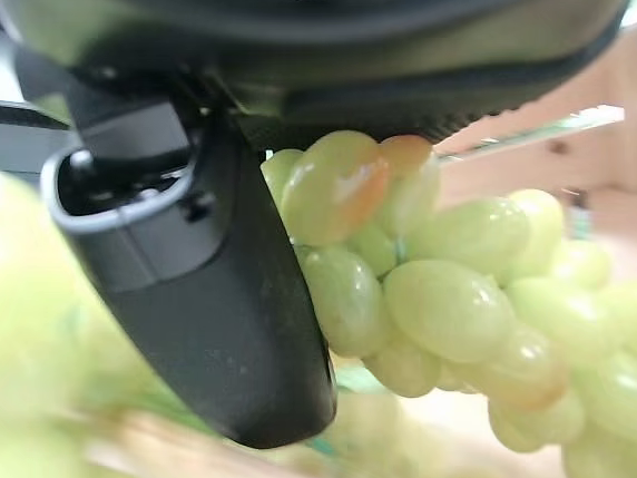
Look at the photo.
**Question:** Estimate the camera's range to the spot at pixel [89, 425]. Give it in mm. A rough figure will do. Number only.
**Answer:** 101

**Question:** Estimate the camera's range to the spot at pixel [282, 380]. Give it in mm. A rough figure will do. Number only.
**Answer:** 75

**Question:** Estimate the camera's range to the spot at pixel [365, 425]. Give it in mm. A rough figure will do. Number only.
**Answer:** 134

